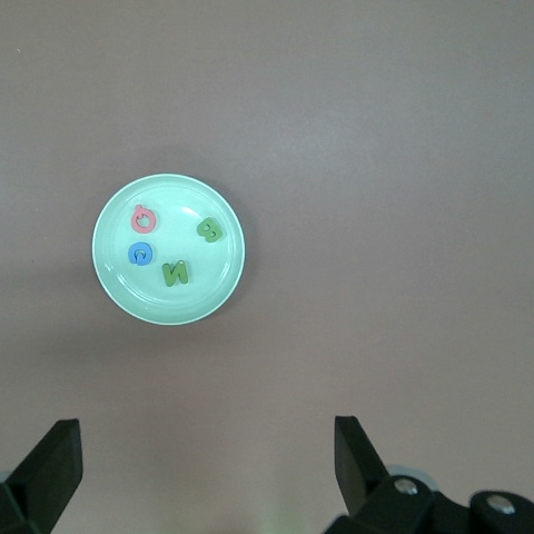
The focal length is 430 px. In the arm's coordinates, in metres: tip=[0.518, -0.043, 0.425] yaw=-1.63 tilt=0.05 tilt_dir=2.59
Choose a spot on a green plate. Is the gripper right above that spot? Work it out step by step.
Green plate: pixel (168, 236)
Where the gripper would land: (231, 264)
Error right in the image: about -0.084 m
Error up in the image: about 0.037 m
Image right, in the arm's axes = (cos(yaw), sin(yaw)) = (cos(-1.63), sin(-1.63)) = (-0.059, -0.998)
Image up, in the arm's axes = (-sin(yaw), cos(yaw)) = (0.998, -0.059)
Move = error right * image right + error up * image up = -0.084 * (-0.059, -0.998) + 0.037 * (0.998, -0.059) = (0.042, 0.082) m
New position = tip + move = (0.518, -0.043) + (0.042, 0.082) = (0.560, 0.039) m
Distance to move = sqrt(0.042^2 + 0.082^2) = 0.092 m
Lined up (within 0.02 m)? 0.092 >= 0.02, so no
